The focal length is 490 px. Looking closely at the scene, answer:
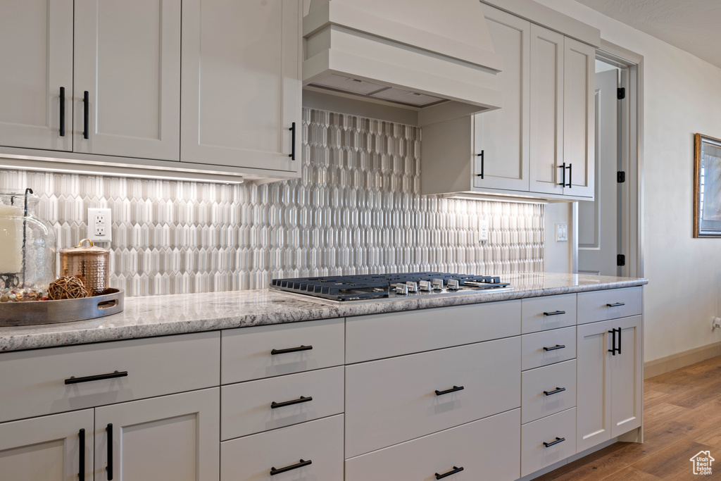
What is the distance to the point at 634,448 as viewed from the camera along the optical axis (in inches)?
107

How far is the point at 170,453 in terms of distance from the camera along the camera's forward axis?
1.33 meters

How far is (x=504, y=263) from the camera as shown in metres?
3.10

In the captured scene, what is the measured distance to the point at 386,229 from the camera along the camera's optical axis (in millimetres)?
2582

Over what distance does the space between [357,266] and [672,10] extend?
3021 millimetres

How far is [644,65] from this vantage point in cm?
391

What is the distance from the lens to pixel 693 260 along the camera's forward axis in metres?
4.52

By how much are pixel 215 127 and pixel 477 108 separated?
1.24 m

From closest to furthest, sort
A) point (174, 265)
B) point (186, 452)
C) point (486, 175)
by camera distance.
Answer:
point (186, 452) → point (174, 265) → point (486, 175)

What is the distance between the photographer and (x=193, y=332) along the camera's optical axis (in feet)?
4.46

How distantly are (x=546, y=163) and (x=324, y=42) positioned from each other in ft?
5.10

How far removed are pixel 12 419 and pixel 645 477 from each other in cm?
265

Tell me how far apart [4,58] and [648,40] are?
171 inches

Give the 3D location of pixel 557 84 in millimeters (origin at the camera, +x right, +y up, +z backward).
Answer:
(1121, 890, -2787)

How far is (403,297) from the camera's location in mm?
1833

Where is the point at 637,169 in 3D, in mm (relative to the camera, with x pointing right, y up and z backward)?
(2208, 567, -3900)

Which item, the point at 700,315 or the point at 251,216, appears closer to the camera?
the point at 251,216

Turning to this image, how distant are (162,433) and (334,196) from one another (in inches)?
54.1

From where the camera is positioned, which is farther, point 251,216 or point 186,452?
point 251,216

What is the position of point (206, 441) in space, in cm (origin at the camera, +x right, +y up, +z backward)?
(-43, -57, -138)

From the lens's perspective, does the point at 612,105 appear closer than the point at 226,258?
No

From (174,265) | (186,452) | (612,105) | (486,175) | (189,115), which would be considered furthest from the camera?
(612,105)

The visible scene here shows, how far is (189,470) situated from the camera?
1.37 m
